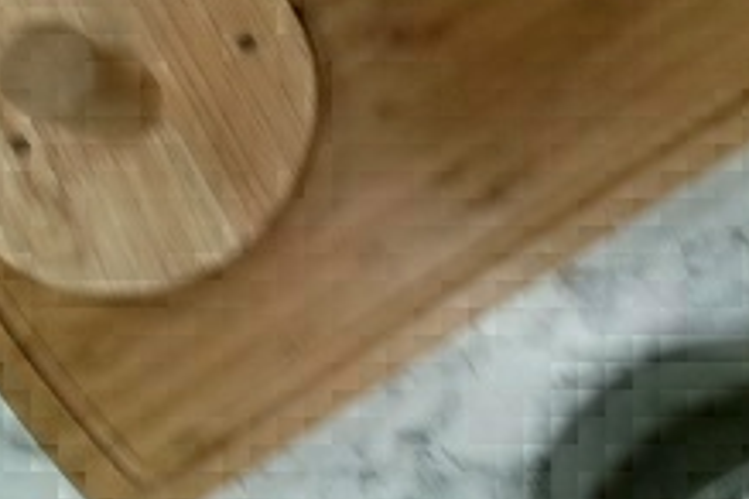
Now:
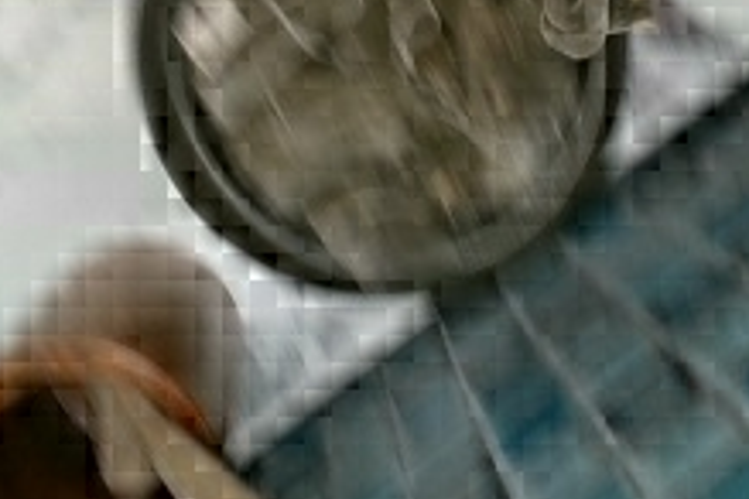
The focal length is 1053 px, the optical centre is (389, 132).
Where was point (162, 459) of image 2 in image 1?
out of view
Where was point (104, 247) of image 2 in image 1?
out of view
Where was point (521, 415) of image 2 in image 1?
out of view
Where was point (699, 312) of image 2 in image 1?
out of view
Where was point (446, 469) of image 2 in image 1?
out of view
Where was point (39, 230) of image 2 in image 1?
out of view
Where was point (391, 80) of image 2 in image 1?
out of view
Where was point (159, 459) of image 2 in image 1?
out of view
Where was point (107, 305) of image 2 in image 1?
out of view
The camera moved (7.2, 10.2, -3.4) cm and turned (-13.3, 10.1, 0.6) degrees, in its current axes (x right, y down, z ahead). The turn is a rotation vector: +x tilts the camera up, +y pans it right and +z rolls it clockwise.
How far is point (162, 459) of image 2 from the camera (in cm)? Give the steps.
Same point in image 1: out of view, so can't triangulate
Depth by eye ≈ 30.2 cm
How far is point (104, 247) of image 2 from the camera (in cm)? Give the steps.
Same point in image 1: out of view, so can't triangulate
Depth by eye ≈ 46.0 cm
